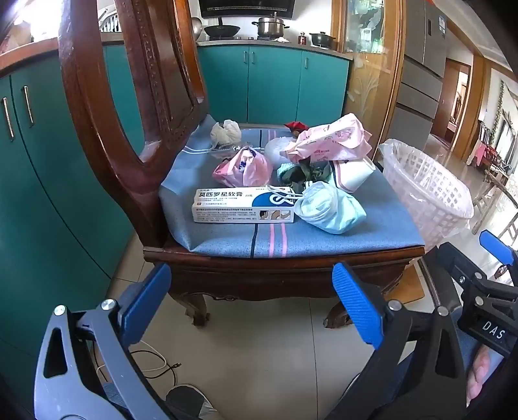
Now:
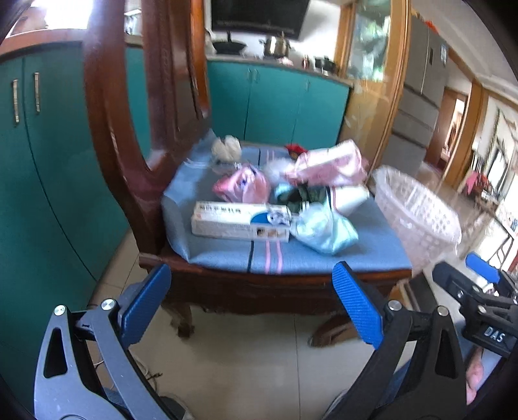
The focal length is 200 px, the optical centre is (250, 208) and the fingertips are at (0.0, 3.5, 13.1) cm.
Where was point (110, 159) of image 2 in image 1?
[100, 159]
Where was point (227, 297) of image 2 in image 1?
[234, 284]
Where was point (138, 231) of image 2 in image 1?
[138, 226]
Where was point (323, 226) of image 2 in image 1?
[328, 205]
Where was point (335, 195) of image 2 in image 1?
[339, 170]
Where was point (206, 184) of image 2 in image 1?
[207, 169]
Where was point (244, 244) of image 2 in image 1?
[247, 228]
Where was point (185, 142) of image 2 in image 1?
[181, 130]
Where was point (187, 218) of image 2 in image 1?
[187, 207]
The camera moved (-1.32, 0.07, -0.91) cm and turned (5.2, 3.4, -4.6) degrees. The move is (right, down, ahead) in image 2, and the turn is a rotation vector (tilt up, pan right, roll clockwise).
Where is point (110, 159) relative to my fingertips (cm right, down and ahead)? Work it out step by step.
In image 1: (100, 159)
Lens distortion: too large to triangulate
Depth: about 13.9 cm
Right of the camera: about -12.3 cm
Down from the camera: about -4.3 cm
From the fingertips = (right, down, depth) - fingertips = (-12.3, -4.3, 13.9) - (0.0, 3.5, 13.1) = (-12.3, -7.8, 0.8) cm
Between the fingers? no
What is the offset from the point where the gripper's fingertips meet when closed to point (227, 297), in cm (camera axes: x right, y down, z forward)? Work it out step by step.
In image 1: (234, 284)
Lens distortion: too large to triangulate
Depth: about 25.3 cm
Right of the camera: about -3.3 cm
Down from the camera: about 12.2 cm
From the fingertips = (right, down, depth) - fingertips = (-3.3, 12.2, 25.3) - (0.0, 3.5, 13.1) = (-3.3, 8.7, 12.2) cm
Between the fingers? no
